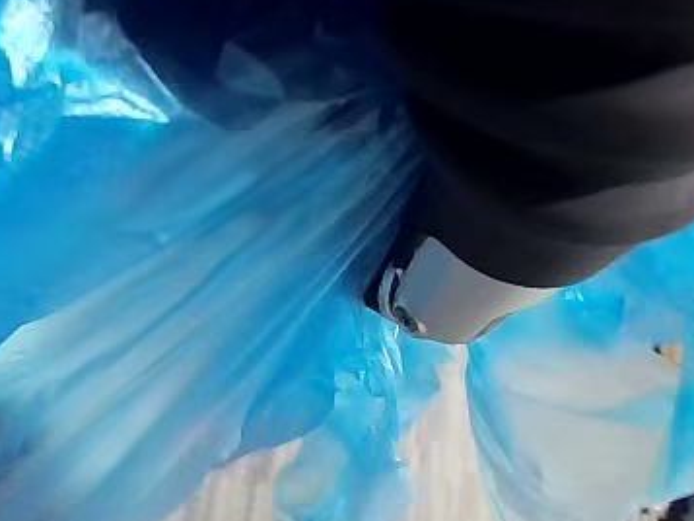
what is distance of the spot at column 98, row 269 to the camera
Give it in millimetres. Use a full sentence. The depth of the spot at column 98, row 269 is 90mm.
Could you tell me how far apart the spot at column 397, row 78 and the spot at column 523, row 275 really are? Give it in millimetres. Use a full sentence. Going straight from the spot at column 397, row 78 to the spot at column 523, row 275 covers 33mm.
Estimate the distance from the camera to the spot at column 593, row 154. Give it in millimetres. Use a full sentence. The distance between the lens and the spot at column 593, row 154 is 62mm.
